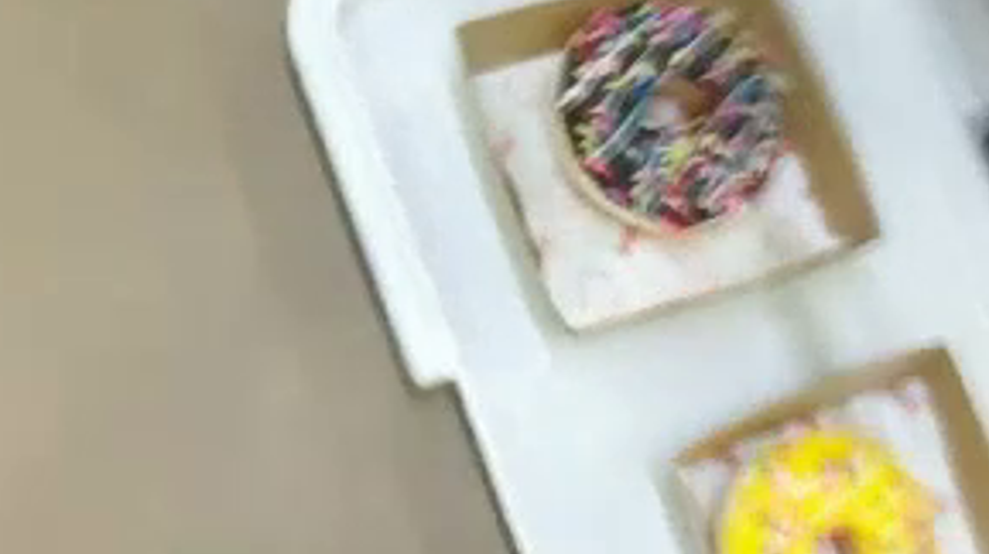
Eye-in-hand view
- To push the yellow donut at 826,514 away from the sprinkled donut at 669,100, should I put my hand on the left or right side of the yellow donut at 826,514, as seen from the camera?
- left
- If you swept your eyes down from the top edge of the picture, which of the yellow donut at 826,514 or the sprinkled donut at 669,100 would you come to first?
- the sprinkled donut
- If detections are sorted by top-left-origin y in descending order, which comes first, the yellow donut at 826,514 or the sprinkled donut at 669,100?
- the yellow donut
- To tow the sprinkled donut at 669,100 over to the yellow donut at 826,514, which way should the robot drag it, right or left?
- right
